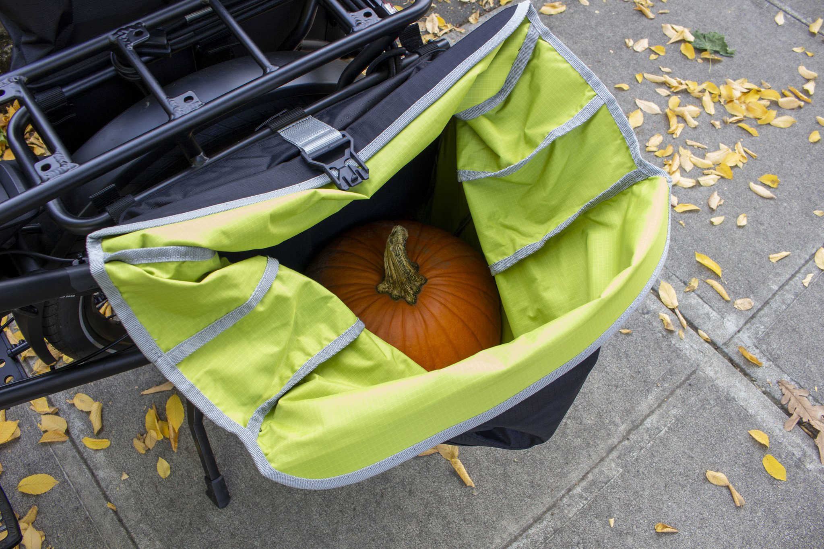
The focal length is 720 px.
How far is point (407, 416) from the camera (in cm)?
65.8
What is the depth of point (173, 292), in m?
0.647
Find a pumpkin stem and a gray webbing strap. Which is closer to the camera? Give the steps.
Pumpkin stem: pixel (399, 269), depth ~ 90.3 cm
Gray webbing strap: pixel (310, 135), depth ~ 74.5 cm
Comparison: 74.5 < 90.3
Answer: gray webbing strap
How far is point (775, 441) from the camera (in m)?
1.116
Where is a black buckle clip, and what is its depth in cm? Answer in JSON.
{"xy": [339, 162], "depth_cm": 73.0}
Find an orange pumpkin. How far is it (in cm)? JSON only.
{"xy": [414, 290], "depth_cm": 93.1}
